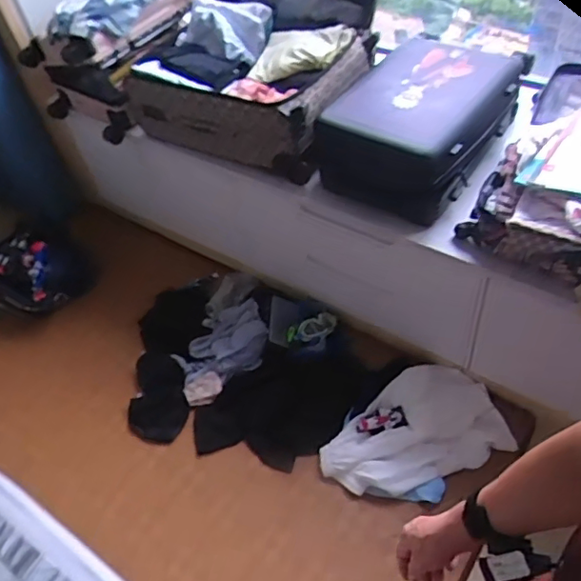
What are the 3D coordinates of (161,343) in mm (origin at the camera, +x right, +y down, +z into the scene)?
(-445, 182, 2017)

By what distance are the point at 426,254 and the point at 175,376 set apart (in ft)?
2.919

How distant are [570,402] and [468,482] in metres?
0.336

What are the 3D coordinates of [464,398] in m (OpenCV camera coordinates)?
(0.500, 0.311, 1.682)

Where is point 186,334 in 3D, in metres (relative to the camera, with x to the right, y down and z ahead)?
(-0.360, 0.153, 2.018)

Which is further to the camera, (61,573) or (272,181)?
(272,181)

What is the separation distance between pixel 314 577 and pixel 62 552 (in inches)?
25.39

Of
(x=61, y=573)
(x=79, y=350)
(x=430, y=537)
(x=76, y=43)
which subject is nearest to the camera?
(x=430, y=537)

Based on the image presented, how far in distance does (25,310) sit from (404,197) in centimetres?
139.0

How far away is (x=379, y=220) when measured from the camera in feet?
4.892

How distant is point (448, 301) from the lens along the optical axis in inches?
59.60

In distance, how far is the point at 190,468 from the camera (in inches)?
69.06

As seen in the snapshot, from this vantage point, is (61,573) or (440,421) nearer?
(61,573)

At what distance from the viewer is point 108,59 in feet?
6.239

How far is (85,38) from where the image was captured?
1.803m

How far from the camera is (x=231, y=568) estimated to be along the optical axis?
144.8cm

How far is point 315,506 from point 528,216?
35.13 inches

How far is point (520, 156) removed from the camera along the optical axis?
4.566 ft

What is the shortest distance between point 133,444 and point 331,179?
102.2 centimetres

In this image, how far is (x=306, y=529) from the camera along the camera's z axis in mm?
1497

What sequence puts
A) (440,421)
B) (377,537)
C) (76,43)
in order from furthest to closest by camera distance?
1. (76,43)
2. (440,421)
3. (377,537)

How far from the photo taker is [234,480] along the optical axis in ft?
5.581
